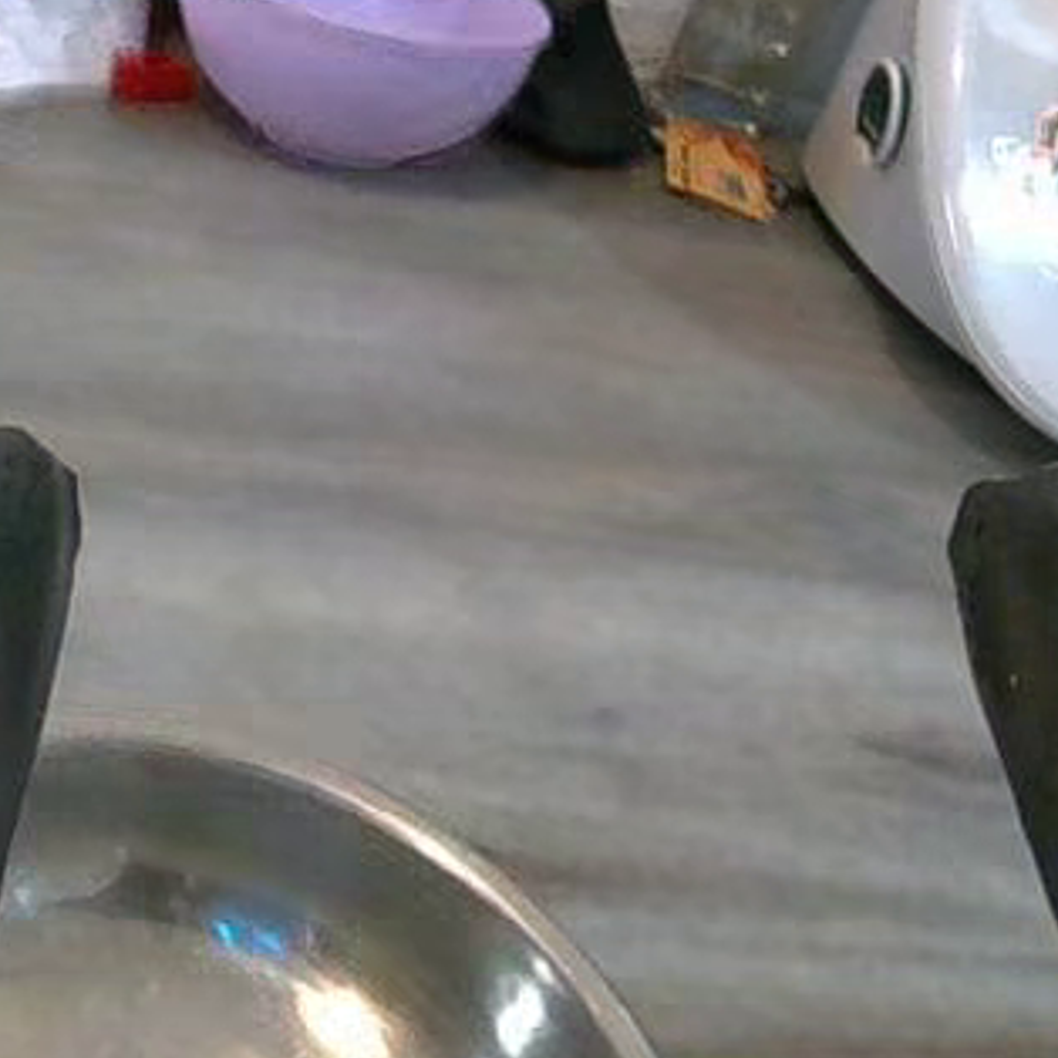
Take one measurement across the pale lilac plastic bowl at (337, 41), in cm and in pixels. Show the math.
Physical span ≈ 12.4 cm
Edge pixels: (183, 7), (521, 83)
Span in pixels = √((521 - 183)² + (83 - 7)²) = 346 px
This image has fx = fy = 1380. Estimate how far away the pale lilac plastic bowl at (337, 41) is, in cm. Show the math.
Depth = focal length · physical span / span in pixels = 1380 · 12.4 / 346 = 49.5 cm
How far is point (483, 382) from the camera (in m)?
0.407
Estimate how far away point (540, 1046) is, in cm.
19.5
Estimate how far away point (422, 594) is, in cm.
31.8
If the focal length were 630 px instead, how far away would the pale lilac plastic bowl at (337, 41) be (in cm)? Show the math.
Depth = focal length · physical span / span in pixels = 630 · 12.4 / 346 = 22.6 cm
